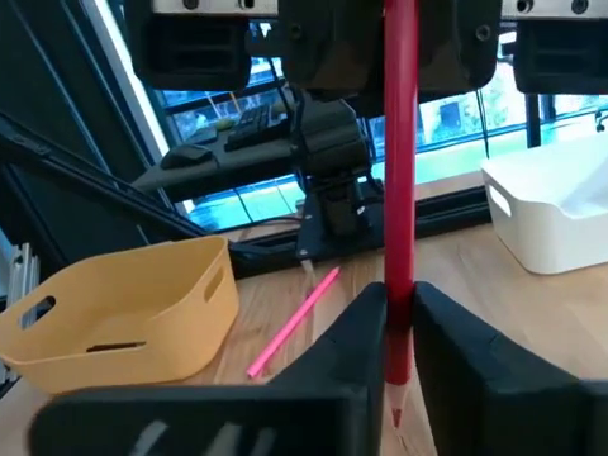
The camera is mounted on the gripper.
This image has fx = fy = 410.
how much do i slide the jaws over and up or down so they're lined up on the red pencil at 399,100 Slide 3 mm to the left and 50 mm up.
